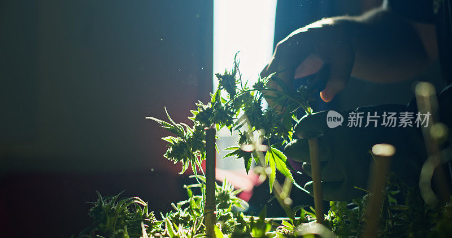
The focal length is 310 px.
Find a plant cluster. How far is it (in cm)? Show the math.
Pixel: (240, 120)
Endpoints: (164, 139), (309, 105)
Size in the image = sqrt((309 - 164)^2 + (139 - 105)^2) = 149 px
Physical size ≈ 19.4 cm
Depth = focal length * physical size / size in the image = 310 * 19.4 / 149 = 40.4 cm
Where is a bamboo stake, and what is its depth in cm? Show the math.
Pixel: (316, 179)
Endpoints: (312, 138), (320, 223)
Size in the image = sqrt((320 - 312)^2 + (223 - 138)^2) = 85 px
Physical size ≈ 10.8 cm
Depth = focal length * physical size / size in the image = 310 * 10.8 / 85 = 39.4 cm
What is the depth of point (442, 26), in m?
0.558
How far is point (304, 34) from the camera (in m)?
0.488
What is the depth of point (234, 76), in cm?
40.0
